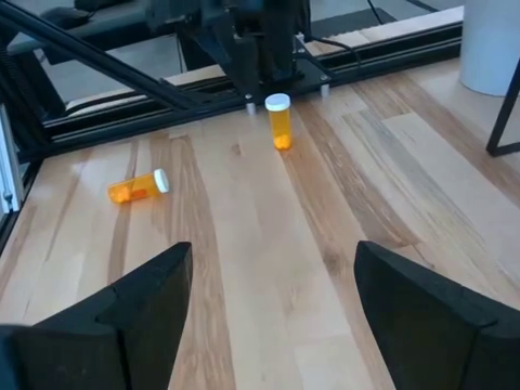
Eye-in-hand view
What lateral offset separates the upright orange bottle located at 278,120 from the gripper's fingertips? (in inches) right by 1.1 in
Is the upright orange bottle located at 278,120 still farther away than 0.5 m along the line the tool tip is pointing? no
